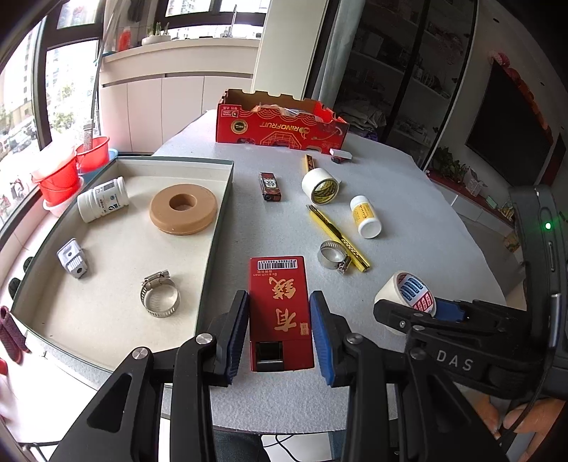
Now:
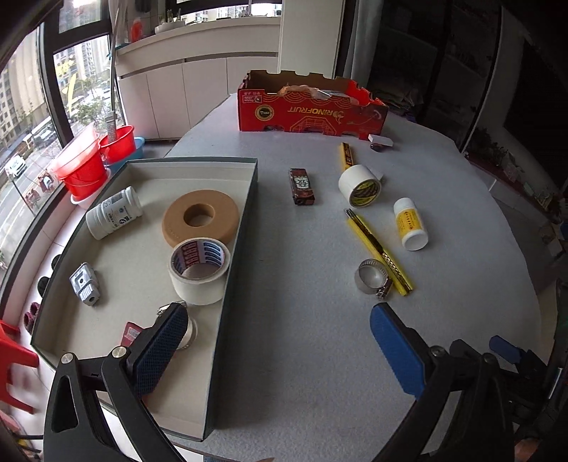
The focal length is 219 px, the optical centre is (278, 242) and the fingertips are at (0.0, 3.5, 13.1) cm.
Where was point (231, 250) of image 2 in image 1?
[212, 230]
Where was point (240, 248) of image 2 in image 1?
[219, 230]
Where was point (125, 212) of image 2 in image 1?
[115, 199]
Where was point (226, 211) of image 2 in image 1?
[206, 200]
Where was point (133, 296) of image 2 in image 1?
[120, 269]
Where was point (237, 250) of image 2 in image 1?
[216, 230]
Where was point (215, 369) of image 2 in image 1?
[198, 329]
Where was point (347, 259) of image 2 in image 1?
[310, 242]
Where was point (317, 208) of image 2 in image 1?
[283, 203]
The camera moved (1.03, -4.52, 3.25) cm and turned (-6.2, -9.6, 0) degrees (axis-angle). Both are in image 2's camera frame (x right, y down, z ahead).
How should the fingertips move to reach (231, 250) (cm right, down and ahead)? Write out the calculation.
Same point in image 1: (212, 230)
Lens distortion: small
With the camera's turn undone = (212, 230) rotated by (6.2, 9.6, 0) degrees = (250, 207)
Shift in y = 207 - 250 = -43 px
Pixels from centre = 207 - 242 = -35 px
Depth = (focal length × move down - pixels from centre × move ahead) / shift = (219 × (-4.52) - (-35) × 3.25) / (-43) = (-989.88 - (-113.75)) / (-43) = -876.13 / (-43) = 20.4 cm
Right of the camera = (x - centre x) × depth / focal length = (231 - 278) × 20.4 / 219 = -4.4 cm
Down from the camera = (y - centre y) × depth / focal length = (250 - 242) × 20.4 / 219 = 0.7 cm
From the fingertips = (right, down, depth) - fingertips = (-4.4, 0.7, 20.4) - (0.0, 3.5, 13.1) = (-4.4, -2.8, 7.3) cm
Would the fingertips close on that exact spot? no
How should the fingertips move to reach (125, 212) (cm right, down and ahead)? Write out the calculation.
Same point in image 1: (115, 199)
Lens distortion: too large to triangulate
Depth by eye ≈ 19.9 cm
Right of the camera ≈ -17.1 cm
Down from the camera ≈ -3.4 cm
From the fingertips = (right, down, depth) - fingertips = (-17.1, -3.4, 19.9) - (0.0, 3.5, 13.1) = (-17.1, -6.9, 6.8) cm
Would the fingertips close on that exact spot? no
